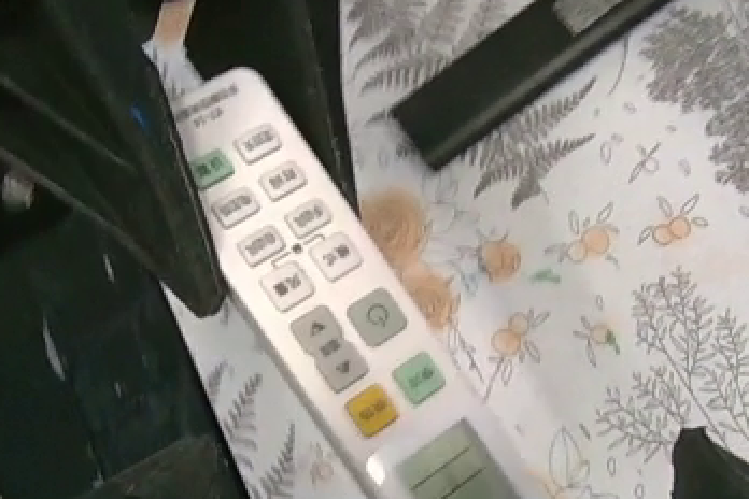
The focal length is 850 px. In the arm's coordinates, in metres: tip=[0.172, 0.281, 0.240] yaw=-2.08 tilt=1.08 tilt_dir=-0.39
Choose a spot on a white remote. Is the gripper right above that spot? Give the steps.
White remote: at (435, 461)
Where the gripper would land: (501, 471)
Offset right in the image ≈ -0.015 m
Offset up in the image ≈ 0.002 m
Image right, in the arm's axes = (cos(yaw), sin(yaw)) = (cos(-2.08), sin(-2.08)) = (-0.487, -0.873)
Image up, in the arm's axes = (-sin(yaw), cos(yaw)) = (0.873, -0.487)
Move = offset right * image right + offset up * image up = -0.015 * (-0.487, -0.873) + 0.002 * (0.873, -0.487) = (0.009, 0.012) m
New position = tip + move = (0.172, 0.281) + (0.009, 0.012) = (0.181, 0.293) m
Length of the move = sqrt(0.009^2 + 0.012^2) = 0.015 m
Lined up (within 0.02 m)? 0.015 < 0.02, so yes
